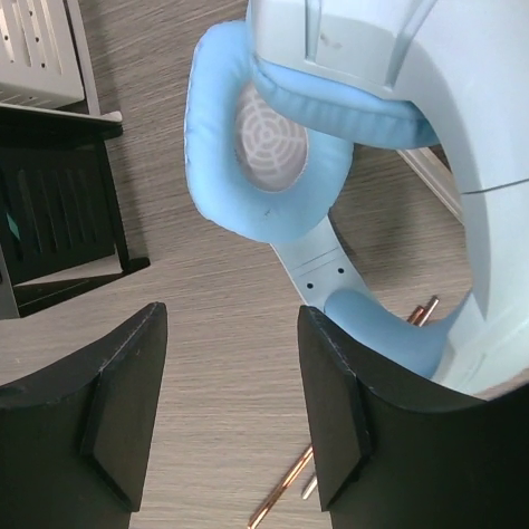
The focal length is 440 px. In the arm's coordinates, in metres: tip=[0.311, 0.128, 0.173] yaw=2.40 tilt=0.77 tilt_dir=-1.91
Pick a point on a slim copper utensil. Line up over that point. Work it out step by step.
Slim copper utensil: at (305, 459)
Where the gripper would land: (310, 253)
Error right in the picture ≈ -0.003 m
Error up in the picture ≈ -0.163 m
Picture right, in the arm's axes = (cos(yaw), sin(yaw)) = (cos(2.40), sin(2.40)) = (-0.737, 0.675)
Picture up, in the arm's axes = (-sin(yaw), cos(yaw)) = (-0.675, -0.737)
Move = error right * picture right + error up * picture up = -0.003 * (-0.737, 0.675) + (-0.163) * (-0.675, -0.737) = (0.112, 0.118) m
Target = tip + move = (0.311, 0.128) + (0.112, 0.118) = (0.423, 0.246) m
Distance to move = sqrt(0.112^2 + 0.118^2) = 0.163 m
Lined up before the move (within 0.02 m)? 0.163 >= 0.02, so no
